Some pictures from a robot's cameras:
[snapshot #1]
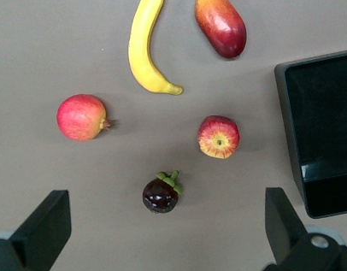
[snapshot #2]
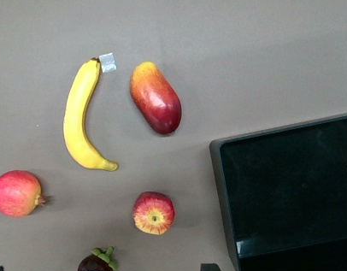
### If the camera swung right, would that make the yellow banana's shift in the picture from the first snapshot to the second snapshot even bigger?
Yes.

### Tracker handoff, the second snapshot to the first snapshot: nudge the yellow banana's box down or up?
Up.

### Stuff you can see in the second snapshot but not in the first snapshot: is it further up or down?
Up.

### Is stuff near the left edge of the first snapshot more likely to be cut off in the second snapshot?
Yes.

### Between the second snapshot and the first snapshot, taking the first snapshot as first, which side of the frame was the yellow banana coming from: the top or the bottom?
The top.

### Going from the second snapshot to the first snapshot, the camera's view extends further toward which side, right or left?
Left.

